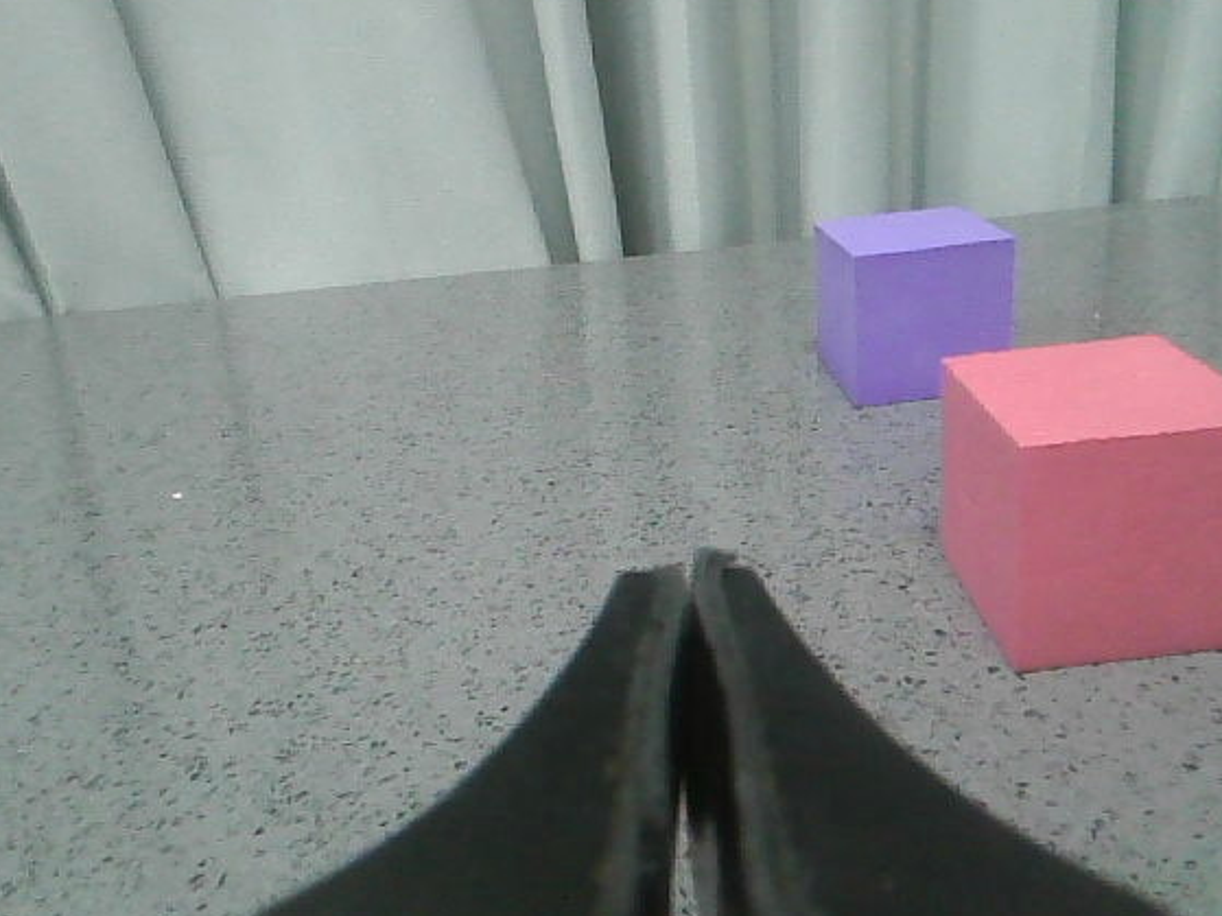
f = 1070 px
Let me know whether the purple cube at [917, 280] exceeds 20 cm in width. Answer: no
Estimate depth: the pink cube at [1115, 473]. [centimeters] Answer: Around 23.4 cm.
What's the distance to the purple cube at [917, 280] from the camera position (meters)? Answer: Somewhere near 0.389 m.
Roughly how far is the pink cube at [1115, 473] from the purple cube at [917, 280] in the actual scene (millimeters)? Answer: That's roughly 166 mm.
